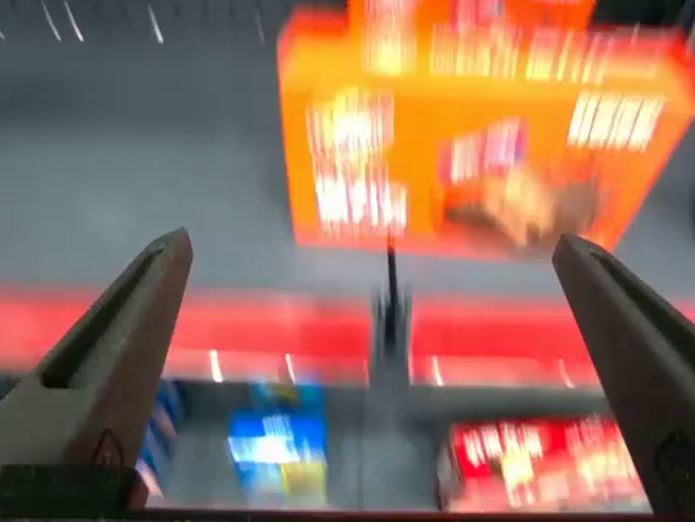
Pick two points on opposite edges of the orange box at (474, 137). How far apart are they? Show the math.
Physical size ≈ 17.4 cm
Edge pixels: (284, 128), (673, 148)
Size in pixels = sqrt((673 - 284)^2 + (148 - 128)^2) = 390 px
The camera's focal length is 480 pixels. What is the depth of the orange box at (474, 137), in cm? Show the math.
Distance from the camera = focal length * physical size / size in pixels = 480 * 17.4 / 390 = 21.4 cm
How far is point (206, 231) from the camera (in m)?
0.284
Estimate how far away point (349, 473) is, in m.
0.630
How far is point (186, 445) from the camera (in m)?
0.636
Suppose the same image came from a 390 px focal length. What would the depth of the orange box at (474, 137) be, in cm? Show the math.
Distance from the camera = focal length * physical size / size in pixels = 390 * 17.4 / 390 = 17.4 cm
